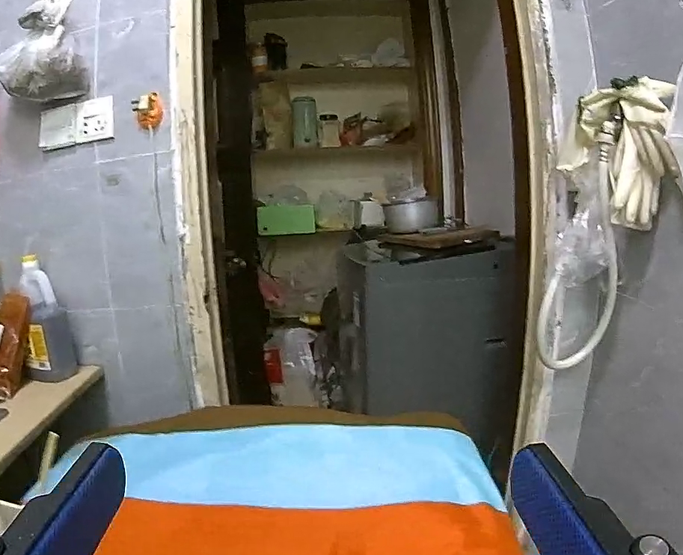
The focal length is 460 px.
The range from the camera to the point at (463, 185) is 191.6 cm.
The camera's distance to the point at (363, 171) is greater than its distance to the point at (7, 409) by 155.8 cm.
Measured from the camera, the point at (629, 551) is 6.2 cm away.
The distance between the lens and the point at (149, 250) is 83.7 cm.
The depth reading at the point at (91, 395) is 87.1 cm.
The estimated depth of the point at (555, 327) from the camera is 88.4 cm.
